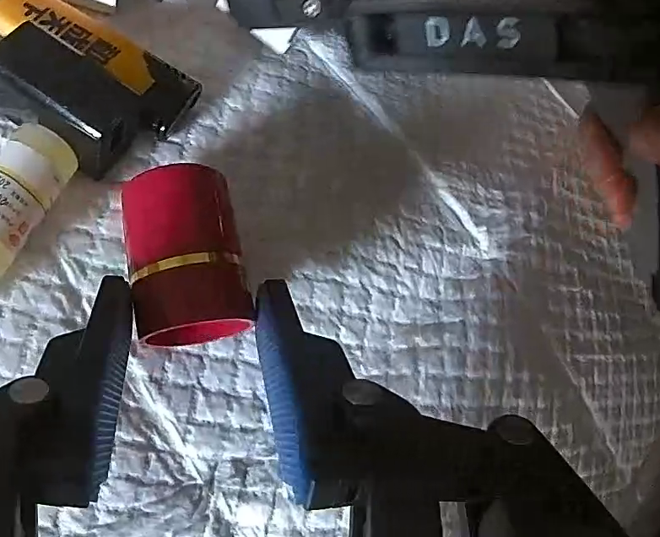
what is distance of the spot at (584,414) to the camera
A) 483 millimeters
B) 299 millimeters
C) 114 millimeters
D) 185 millimeters
D) 185 millimeters

How much distance separates the camera from the spot at (510,24)?
A) 147 millimeters
B) 94 millimeters
C) 38 millimeters
D) 60 millimeters
B) 94 millimeters

Please report the distance between the lens and the spot at (532,269).
A) 283 millimeters
B) 196 millimeters
B) 196 millimeters

